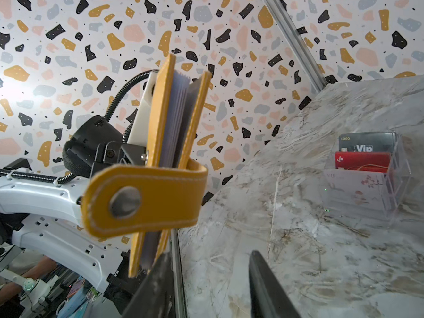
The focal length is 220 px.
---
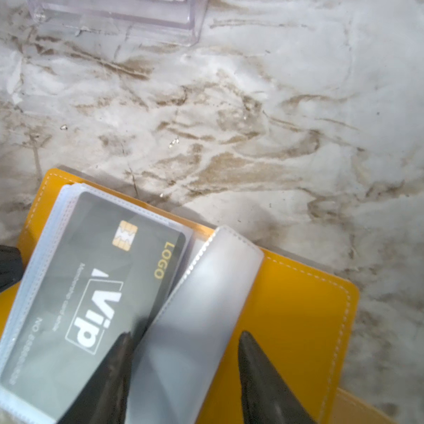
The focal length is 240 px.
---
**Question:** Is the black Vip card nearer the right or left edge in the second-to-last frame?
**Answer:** Right.

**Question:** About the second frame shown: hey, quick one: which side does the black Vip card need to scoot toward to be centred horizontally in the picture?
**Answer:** Right.

